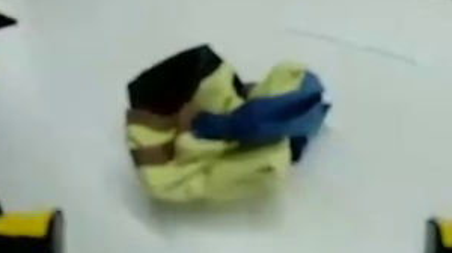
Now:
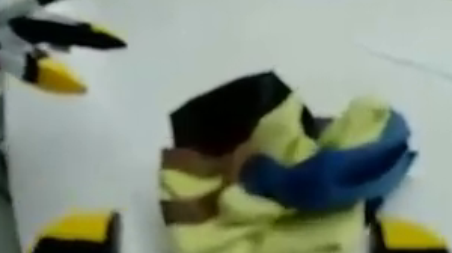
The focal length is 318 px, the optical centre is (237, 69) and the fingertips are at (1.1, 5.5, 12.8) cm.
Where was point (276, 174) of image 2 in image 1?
[217, 122]
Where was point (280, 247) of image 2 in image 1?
[228, 174]
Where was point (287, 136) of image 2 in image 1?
[222, 95]
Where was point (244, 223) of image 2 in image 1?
[197, 159]
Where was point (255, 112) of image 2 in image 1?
[194, 77]
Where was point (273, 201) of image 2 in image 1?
[217, 140]
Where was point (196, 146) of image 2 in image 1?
[149, 108]
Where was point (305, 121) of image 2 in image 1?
[236, 84]
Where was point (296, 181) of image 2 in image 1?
[232, 124]
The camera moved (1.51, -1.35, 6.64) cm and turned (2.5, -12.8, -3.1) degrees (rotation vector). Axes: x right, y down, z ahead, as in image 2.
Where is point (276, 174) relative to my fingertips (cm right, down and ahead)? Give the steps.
In image 1: (217, 122)
Lens distortion: too large to triangulate
Depth by eye ≈ 21.0 cm
Right of the camera ≈ 2.7 cm
Down from the camera ≈ 7.3 cm
From the fingertips = (right, down, depth) − fingertips = (2.7, 7.3, 21.0) − (1.1, 5.5, 12.8) = (1.6, 1.8, 8.2) cm
If I closed now, would that point be between the fingertips? no
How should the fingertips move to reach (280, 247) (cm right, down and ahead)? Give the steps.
In image 1: (228, 174)
Lens distortion: too large to triangulate
Depth by eye ≈ 17.6 cm
Right of the camera ≈ 2.8 cm
Down from the camera ≈ 11.2 cm
From the fingertips = (right, down, depth) − fingertips = (2.8, 11.2, 17.6) − (1.1, 5.5, 12.8) = (1.7, 5.7, 4.8) cm
If I closed now, would that point be between the fingertips? no
